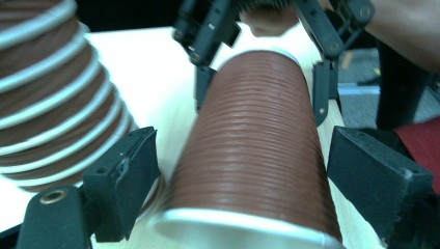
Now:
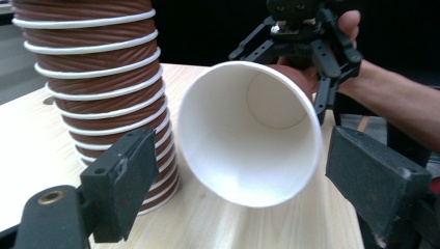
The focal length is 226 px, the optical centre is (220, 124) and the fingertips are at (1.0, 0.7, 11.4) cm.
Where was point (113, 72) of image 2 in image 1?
[25, 80]
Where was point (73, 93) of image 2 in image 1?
out of view
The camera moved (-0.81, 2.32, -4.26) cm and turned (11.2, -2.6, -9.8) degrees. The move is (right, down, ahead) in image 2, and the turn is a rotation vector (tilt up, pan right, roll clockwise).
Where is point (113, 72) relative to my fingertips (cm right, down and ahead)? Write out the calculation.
In image 1: (25, 80)
Lens distortion: small
Corrected for the turn = (25, 80) rotated by (-11.2, 2.6, 9.8) degrees = (54, 96)
Disparity in x = 54 − 113 = -59 px
Pixels from centre = 54 − 220 = -166 px
Depth = (focal length × move right − pixels from centre × move ahead) ÷ disparity = (226 × (-0.81) − (-166) × (-4.26)) ÷ (-59) = (-183.06 − 707.16) ÷ (-59) = -890.22 ÷ (-59) = 15.1 cm
Right of the camera = (x − centre x) × depth ÷ focal length = (113 − 220) × 15.1 ÷ 226 = -7.1 cm
Down from the camera = (y − centre y) × depth ÷ focal length = (72 − 124) × 15.1 ÷ 226 = -3.5 cm
From the fingertips = (right, down, depth) − fingertips = (-7.1, -3.5, 15.1) − (1.0, 0.7, 11.4) = (-8.1, -4.2, 3.7) cm
Would the fingertips close on that exact spot? no
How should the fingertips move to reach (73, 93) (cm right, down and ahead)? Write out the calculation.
In image 1: out of view, so can't triangulate
Estimated depth ≈ 15.1 cm
Right of the camera = (x − centre x) × depth ÷ focal length = (73 − 220) × 15.1 ÷ 226 = -9.8 cm
Down from the camera = (y − centre y) × depth ÷ focal length = (93 − 124) × 15.1 ÷ 226 = -2.1 cm
From the fingertips = (right, down, depth) − fingertips = (-9.8, -2.1, 15.1) − (1.0, 0.7, 11.4) = (-10.8, -2.8, 3.7) cm
Would the fingertips close on that exact spot? no
